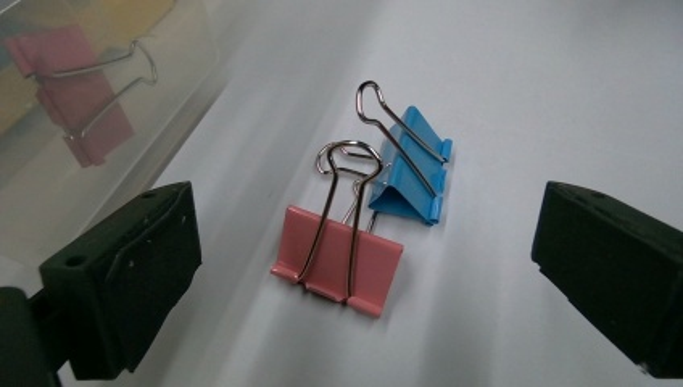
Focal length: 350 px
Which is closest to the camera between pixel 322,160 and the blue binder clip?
That's the blue binder clip.
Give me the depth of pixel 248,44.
The camera is 20.5 cm from pixel 248,44.
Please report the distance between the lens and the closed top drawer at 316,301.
I'd need a view that shows the closed top drawer, and this one doesn't.
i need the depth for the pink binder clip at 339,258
11.8 cm, roughly.
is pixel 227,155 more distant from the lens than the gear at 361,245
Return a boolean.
I don't see the gear anywhere in the frame.
